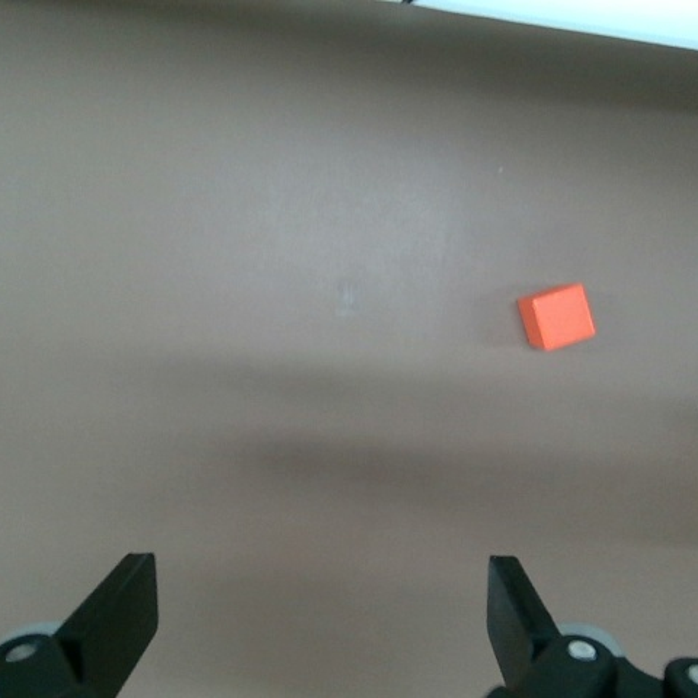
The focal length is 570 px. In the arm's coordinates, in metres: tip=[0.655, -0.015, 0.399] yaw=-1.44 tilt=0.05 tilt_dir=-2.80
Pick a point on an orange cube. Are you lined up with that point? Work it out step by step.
Orange cube: pixel (556, 313)
Spot straight below the gripper: (344, 361)
Offset right in the picture ≈ 0.195 m
Offset up in the picture ≈ 0.048 m
Picture right, in the arm's axes = (cos(yaw), sin(yaw)) = (cos(-1.44), sin(-1.44)) = (0.130, -0.991)
Picture up, in the arm's axes = (-sin(yaw), cos(yaw)) = (0.991, 0.130)
Move = offset right × picture right + offset up × picture up = 0.195 × (0.130, -0.991) + 0.048 × (0.991, 0.130) = (0.073, -0.187) m
Target = tip + move = (0.655, -0.015) + (0.073, -0.187) = (0.728, -0.202) m
Distance to move = √(0.073² + (-0.187)²) = 0.201 m
Lined up (within 0.02 m)? 0.201 ≥ 0.02, so no
